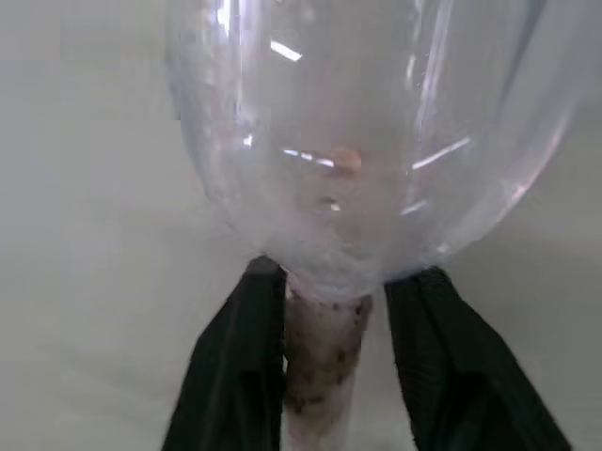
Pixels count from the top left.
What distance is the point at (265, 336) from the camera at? 6.4 centimeters
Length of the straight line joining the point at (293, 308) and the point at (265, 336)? 1.5 centimeters
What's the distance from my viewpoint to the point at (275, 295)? 7.0 centimeters
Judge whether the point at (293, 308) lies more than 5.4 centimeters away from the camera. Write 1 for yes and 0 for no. 1
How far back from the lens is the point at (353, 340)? 7.9 centimeters
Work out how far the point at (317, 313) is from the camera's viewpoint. 7.7 centimeters
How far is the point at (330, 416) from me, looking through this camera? 8.3 centimeters
